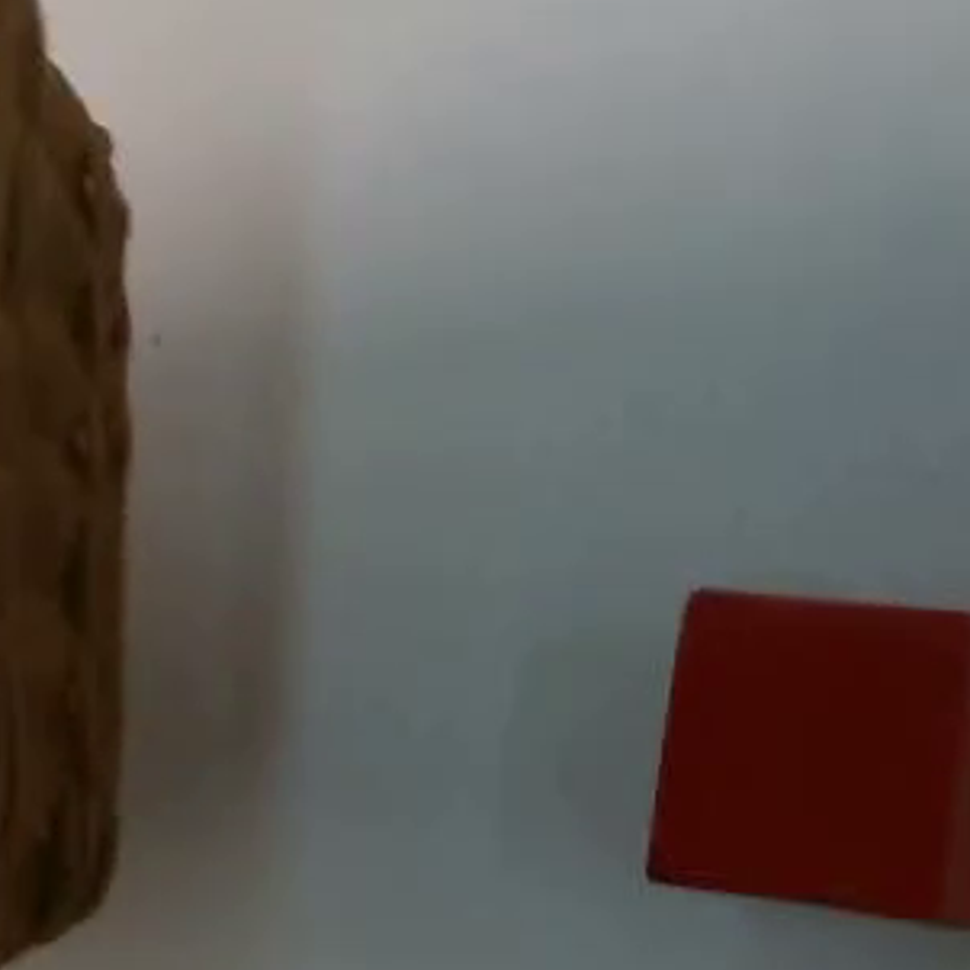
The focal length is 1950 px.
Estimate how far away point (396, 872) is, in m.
0.404
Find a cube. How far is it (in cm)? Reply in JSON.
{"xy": [839, 756], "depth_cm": 32.2}
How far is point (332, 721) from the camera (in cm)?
41.8
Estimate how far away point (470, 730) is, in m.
0.404
